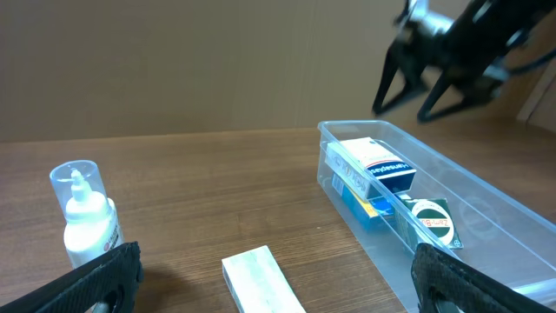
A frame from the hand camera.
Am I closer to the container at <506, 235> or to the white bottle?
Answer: The white bottle.
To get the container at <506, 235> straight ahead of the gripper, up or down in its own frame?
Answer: Down.
